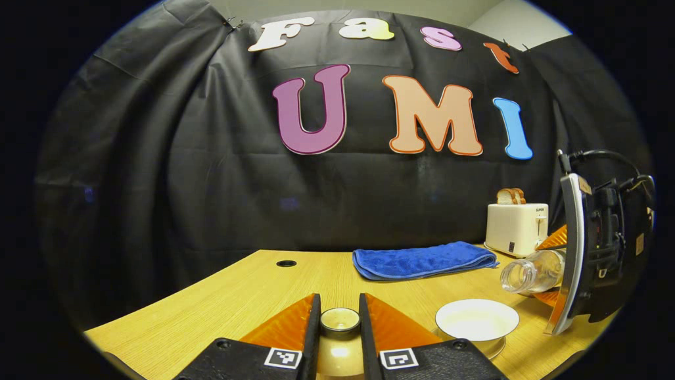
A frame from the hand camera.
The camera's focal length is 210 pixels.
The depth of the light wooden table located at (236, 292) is 0.304 m.
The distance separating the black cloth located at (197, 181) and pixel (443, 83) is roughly 0.906 m.
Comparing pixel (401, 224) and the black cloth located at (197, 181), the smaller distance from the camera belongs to the black cloth located at (197, 181).
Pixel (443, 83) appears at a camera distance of 0.613 m.
